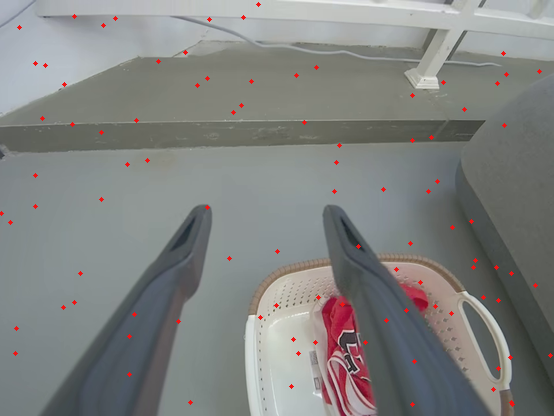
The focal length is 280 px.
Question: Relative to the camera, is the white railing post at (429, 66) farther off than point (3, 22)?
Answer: yes

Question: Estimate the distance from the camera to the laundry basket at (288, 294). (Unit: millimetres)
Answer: It's about 437 millimetres away.

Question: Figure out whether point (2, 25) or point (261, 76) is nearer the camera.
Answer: Point (2, 25) is closer.

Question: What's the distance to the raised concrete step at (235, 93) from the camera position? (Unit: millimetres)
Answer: 644 millimetres or so.

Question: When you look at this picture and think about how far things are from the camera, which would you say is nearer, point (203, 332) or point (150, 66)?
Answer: Point (203, 332) is closer.

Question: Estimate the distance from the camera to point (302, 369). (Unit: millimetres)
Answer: Point (302, 369) sits about 432 millimetres away.

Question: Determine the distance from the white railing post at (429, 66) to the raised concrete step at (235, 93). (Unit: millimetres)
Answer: Straight line: 492 millimetres.

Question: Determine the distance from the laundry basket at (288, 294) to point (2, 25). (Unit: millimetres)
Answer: My estimate is 668 millimetres.

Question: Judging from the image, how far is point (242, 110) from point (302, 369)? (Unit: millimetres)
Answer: About 508 millimetres.

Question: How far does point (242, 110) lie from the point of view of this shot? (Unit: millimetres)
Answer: Estimated at 614 millimetres.

